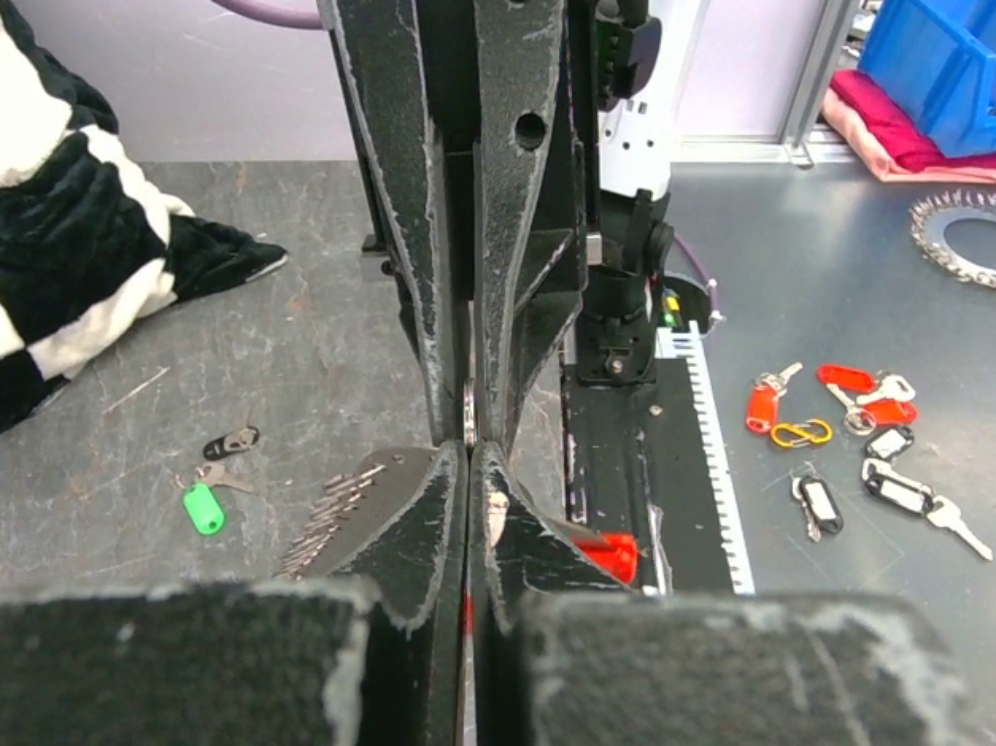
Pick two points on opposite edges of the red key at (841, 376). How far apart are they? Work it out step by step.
Real span ≈ 4.9 cm
Edges: (819, 371), (876, 385)
Span in the image = √((876 - 819)² + (385 - 371)²) = 59 px
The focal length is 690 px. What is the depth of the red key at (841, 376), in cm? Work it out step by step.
Distance from the camera = focal length × real span / span in the image = 690 × 4.9 / 59 = 57.3 cm
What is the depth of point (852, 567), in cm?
49.7
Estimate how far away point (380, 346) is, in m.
0.655
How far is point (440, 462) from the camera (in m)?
0.129
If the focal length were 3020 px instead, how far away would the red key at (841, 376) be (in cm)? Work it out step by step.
Distance from the camera = focal length × real span / span in the image = 3020 × 4.9 / 59 = 250.8 cm
